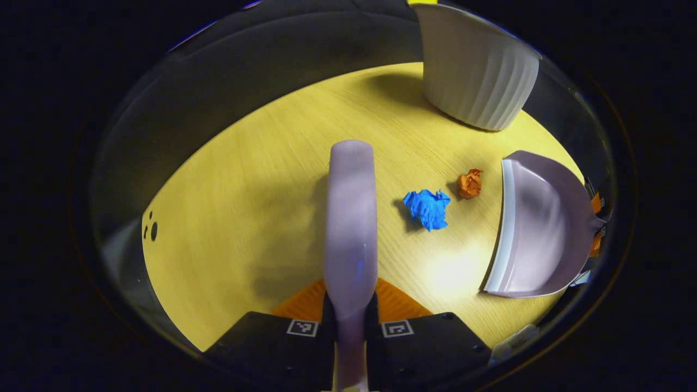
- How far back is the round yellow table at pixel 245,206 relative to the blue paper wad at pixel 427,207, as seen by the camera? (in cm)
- about 3.7 cm
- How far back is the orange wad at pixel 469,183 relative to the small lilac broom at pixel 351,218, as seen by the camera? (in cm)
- about 5.0 cm
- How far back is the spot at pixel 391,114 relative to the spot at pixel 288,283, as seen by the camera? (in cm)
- about 8.0 cm
